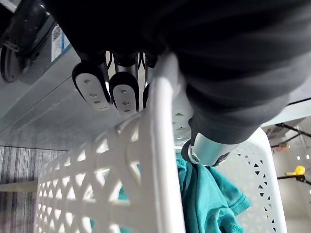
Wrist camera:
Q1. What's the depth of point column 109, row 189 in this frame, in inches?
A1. 3 inches or so.

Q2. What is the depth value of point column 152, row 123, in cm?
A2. It's about 5 centimeters away.

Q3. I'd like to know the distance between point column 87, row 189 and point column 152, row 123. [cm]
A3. My estimate is 7 centimeters.

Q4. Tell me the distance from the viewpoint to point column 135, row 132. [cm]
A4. Around 6 centimeters.

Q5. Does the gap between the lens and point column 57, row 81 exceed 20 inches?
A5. Nope

